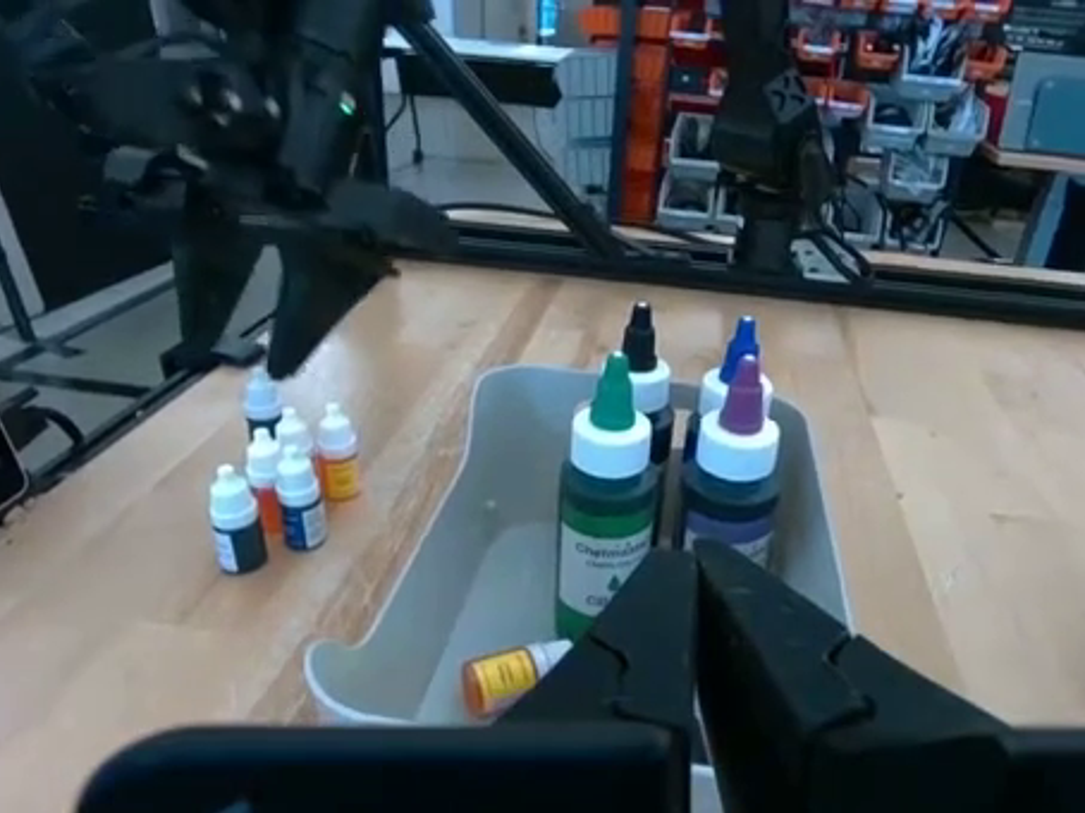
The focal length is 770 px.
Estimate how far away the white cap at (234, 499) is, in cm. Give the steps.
Real size ~ 2.5 cm
Edges: (234, 469), (234, 529)
Size in pixels = 529 - 469 = 60 px
Depth = focal length * real size / size in pixels = 770 * 2.5 / 60 = 32.1 cm
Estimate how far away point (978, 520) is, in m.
0.406
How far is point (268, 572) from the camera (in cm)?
33.2
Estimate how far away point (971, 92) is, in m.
2.019
